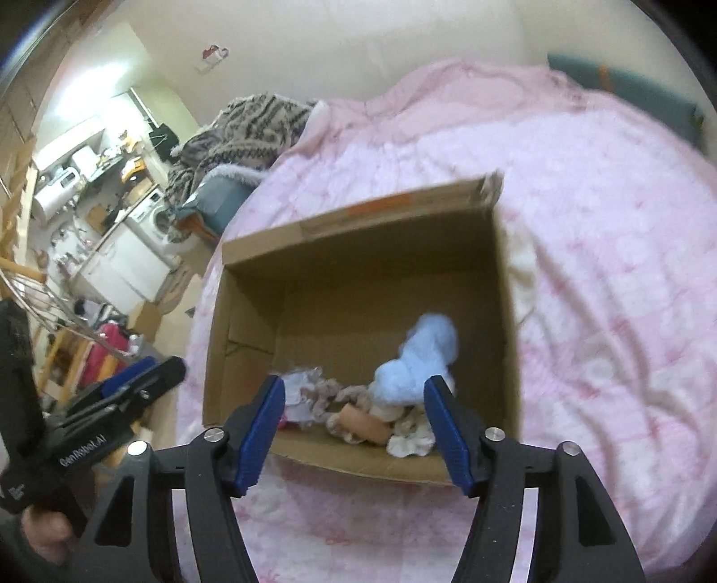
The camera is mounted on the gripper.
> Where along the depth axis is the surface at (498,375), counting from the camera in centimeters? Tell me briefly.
22.1 centimeters.
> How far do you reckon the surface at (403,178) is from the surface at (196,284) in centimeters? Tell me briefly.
Around 193.5 centimeters, point to point.
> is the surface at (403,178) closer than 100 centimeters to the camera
yes
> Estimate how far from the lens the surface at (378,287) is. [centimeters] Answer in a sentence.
That's 30.7 centimeters.
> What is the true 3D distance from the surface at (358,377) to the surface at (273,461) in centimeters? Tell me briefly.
Somewhere around 14.3 centimeters.
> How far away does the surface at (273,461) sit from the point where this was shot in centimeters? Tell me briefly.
27.6 centimeters from the camera.
